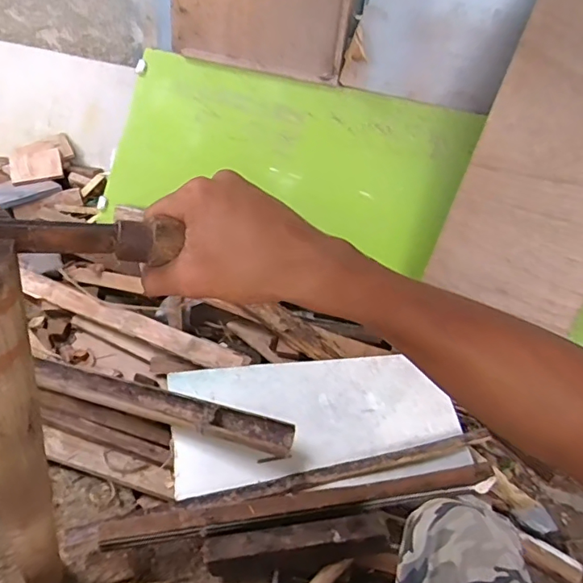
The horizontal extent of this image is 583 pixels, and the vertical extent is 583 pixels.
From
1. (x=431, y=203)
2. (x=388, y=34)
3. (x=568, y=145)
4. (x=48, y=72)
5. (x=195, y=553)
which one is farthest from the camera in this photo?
(x=48, y=72)

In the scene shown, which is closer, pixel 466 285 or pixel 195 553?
pixel 195 553

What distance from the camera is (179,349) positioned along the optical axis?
1.19m

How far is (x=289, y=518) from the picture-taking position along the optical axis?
943mm

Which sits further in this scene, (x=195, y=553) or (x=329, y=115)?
(x=329, y=115)

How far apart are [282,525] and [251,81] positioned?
1.05 m

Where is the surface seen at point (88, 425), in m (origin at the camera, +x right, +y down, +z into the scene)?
(-0.437, 0.287, 1.075)

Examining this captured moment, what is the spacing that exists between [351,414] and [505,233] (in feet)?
1.72

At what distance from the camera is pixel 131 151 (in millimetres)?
1505

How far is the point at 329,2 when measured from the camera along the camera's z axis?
117.8 cm

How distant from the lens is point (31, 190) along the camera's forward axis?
1570mm

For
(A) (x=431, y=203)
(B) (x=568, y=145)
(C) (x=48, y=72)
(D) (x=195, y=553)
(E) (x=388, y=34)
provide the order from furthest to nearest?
(C) (x=48, y=72) > (A) (x=431, y=203) > (E) (x=388, y=34) > (B) (x=568, y=145) > (D) (x=195, y=553)

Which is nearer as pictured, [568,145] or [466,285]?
[568,145]

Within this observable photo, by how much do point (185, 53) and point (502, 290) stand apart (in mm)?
1041

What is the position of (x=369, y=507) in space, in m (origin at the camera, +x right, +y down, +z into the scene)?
(0.147, 0.409, 0.974)

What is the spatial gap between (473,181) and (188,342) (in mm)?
740

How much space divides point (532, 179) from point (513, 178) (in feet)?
0.13

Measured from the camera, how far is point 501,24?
3.506 ft

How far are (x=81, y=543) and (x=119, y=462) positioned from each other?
0.16 metres

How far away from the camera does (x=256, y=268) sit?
291mm

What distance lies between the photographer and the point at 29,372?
36.3cm

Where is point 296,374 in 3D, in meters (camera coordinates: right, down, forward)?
(0.010, 0.184, 1.130)

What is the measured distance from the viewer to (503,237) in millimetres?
1132
